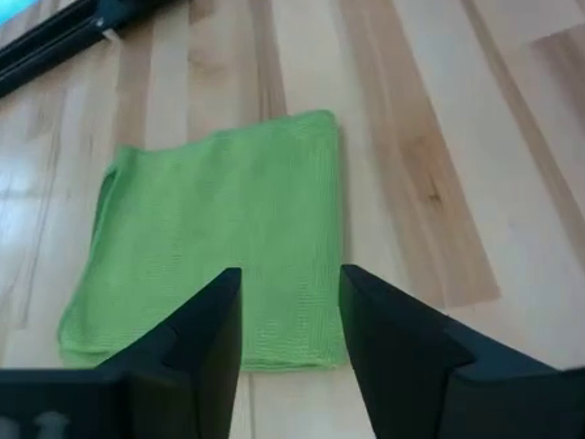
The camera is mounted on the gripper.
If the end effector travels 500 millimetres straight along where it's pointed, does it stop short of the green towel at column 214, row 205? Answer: no
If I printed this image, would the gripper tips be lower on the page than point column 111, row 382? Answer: no
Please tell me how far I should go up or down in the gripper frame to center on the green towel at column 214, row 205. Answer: down 44 millimetres
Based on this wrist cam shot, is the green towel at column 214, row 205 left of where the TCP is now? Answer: yes
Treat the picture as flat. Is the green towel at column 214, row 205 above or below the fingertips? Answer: above
